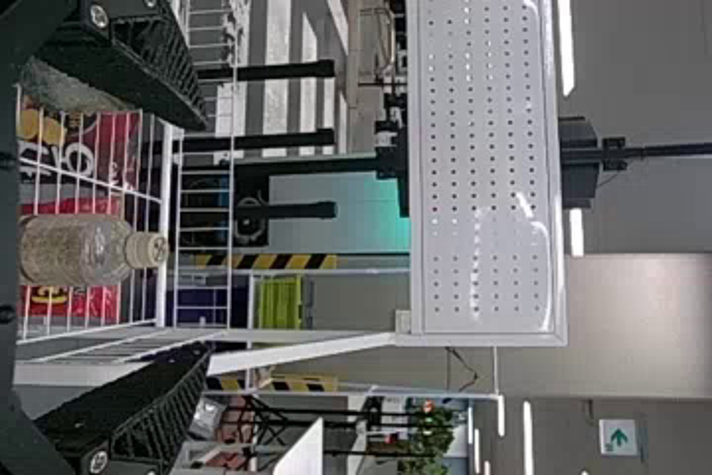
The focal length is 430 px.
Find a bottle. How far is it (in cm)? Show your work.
Pixel: (82, 250)
Endpoints: (93, 214), (93, 285)
Apparent span = 285 - 214 = 71 px
True span ≈ 6.0 cm
Depth = focal length × true span / apparent span = 430 × 6.0 / 71 = 36.3 cm
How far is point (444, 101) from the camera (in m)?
0.569
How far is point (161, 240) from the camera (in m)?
0.377
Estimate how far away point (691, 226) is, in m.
2.292
